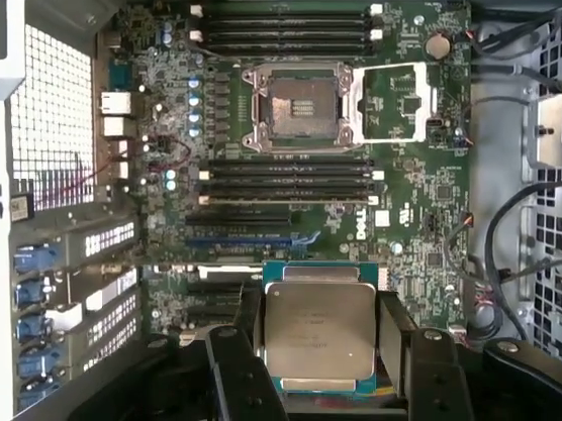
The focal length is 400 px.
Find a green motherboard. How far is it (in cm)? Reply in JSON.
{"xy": [302, 138], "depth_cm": 34.3}
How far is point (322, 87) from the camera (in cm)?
34.0
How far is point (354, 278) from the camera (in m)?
0.157
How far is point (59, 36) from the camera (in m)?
0.263
